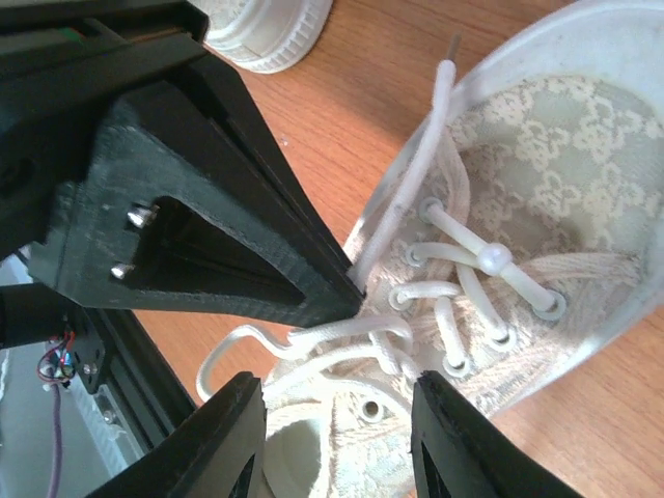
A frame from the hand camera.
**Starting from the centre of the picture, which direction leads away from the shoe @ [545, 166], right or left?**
left

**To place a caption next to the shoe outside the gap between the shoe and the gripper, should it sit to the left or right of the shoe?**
right

